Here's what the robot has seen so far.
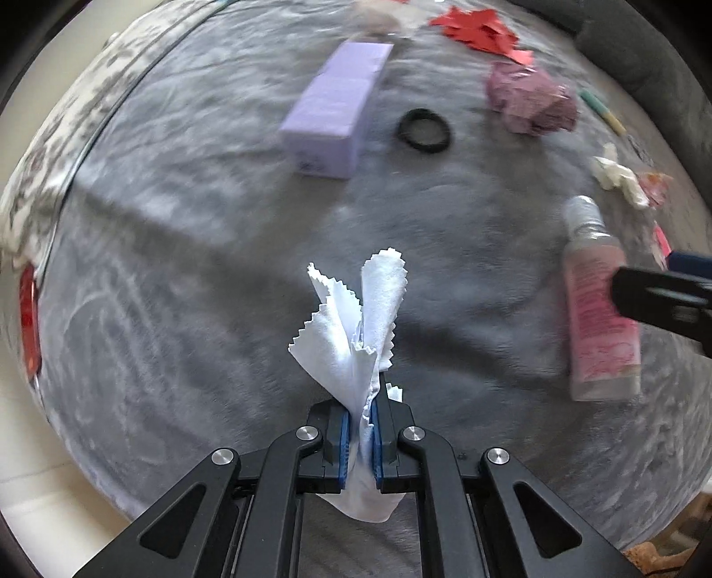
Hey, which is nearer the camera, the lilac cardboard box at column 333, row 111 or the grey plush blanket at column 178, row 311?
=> the lilac cardboard box
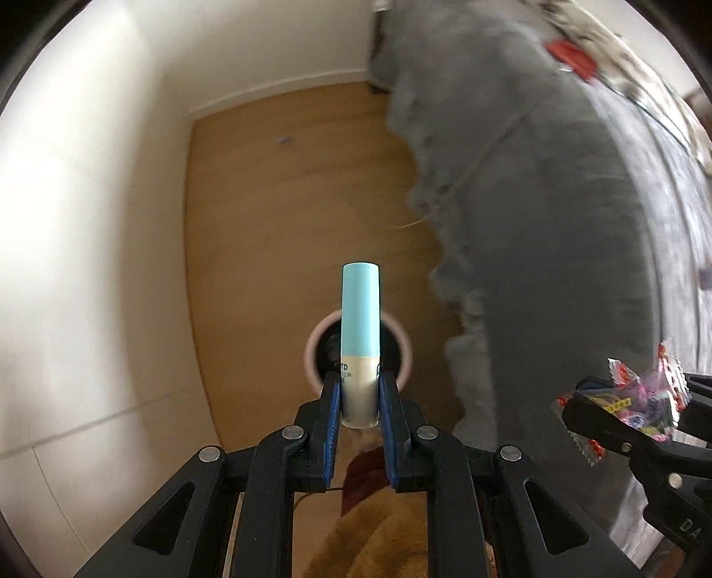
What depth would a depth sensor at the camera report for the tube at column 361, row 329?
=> approx. 113 mm
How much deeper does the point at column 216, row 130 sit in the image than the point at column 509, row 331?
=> approx. 393 mm
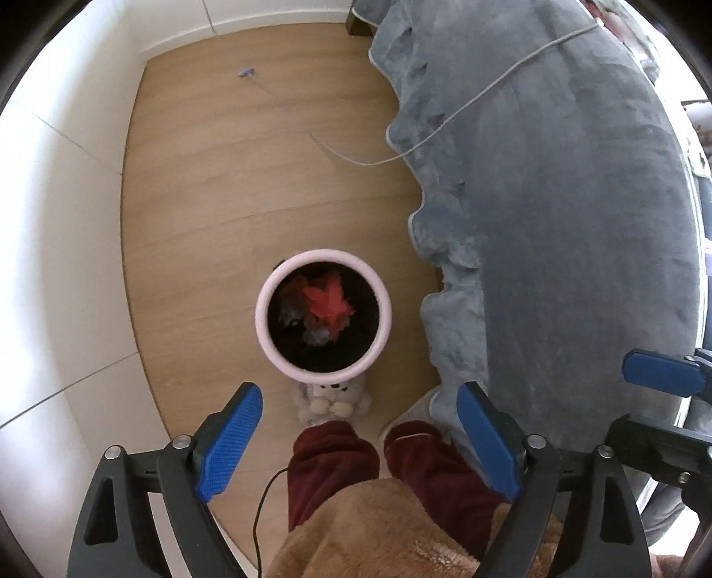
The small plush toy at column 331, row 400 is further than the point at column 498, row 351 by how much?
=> approx. 213 mm
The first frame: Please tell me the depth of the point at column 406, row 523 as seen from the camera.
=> approx. 124 mm
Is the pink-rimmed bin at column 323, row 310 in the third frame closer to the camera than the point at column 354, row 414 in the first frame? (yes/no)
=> no
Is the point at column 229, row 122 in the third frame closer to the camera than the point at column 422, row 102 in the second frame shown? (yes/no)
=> no
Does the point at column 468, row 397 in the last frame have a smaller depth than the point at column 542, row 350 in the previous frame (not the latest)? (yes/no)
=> yes
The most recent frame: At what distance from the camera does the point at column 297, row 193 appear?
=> approx. 537 mm
